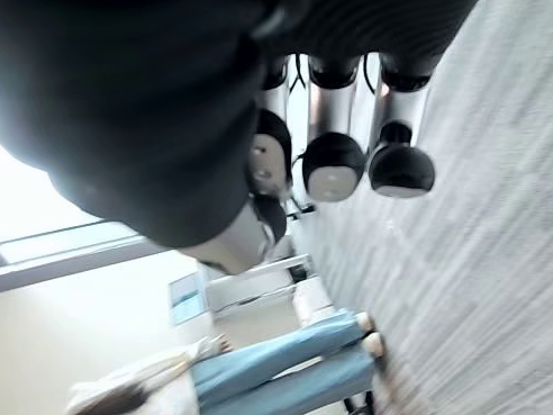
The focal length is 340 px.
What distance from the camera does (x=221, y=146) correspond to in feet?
0.228

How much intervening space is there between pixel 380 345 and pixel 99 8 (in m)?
1.699

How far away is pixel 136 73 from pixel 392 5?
0.057m

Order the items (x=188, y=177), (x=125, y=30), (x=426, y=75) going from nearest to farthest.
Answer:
(x=125, y=30) → (x=188, y=177) → (x=426, y=75)

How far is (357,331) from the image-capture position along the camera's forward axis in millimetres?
1655

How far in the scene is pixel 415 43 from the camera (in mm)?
86

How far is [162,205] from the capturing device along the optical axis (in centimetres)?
7.1

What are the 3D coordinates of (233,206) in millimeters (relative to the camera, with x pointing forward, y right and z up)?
(84, -11, 0)

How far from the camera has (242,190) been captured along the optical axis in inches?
3.29

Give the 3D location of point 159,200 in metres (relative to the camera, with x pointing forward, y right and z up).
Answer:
(0.070, -0.024, 0.001)

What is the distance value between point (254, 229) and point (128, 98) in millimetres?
58

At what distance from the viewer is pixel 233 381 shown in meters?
1.507

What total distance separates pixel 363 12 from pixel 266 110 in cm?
5.6

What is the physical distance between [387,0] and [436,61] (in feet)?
0.115

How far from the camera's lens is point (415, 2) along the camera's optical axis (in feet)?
0.241

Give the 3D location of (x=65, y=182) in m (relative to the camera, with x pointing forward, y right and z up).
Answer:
(0.064, -0.040, 0.005)

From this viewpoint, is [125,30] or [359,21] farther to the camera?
[359,21]

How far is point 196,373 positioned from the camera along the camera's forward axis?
5.005 ft

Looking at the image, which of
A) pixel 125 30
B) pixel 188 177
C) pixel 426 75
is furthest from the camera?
pixel 426 75

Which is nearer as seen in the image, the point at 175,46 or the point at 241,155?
the point at 175,46

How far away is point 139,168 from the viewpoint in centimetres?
6.2

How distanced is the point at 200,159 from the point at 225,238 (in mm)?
32

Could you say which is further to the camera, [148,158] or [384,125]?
[384,125]
